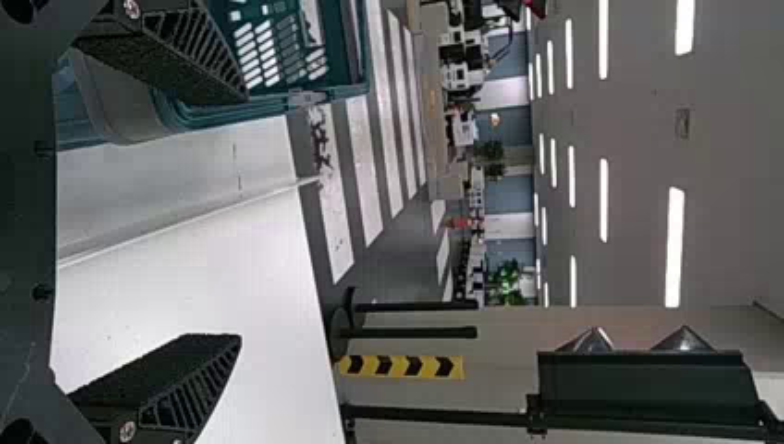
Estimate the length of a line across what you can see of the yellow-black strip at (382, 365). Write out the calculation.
Actual span ~ 78.0 cm
Edge pixels: (339, 364), (463, 368)
Span in the image = sqrt((463 - 339)**2 + (368 - 364)**2) = 124 px
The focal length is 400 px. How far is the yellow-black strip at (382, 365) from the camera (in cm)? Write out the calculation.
Depth = focal length * actual span / span in the image = 400 * 78.0 / 124 = 251.6 cm
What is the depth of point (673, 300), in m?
3.79
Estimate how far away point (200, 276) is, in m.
0.39
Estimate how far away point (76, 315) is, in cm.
27.5
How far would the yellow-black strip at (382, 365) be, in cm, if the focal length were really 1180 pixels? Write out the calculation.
Depth = focal length * actual span / span in the image = 1180 * 78.0 / 124 = 742.3 cm
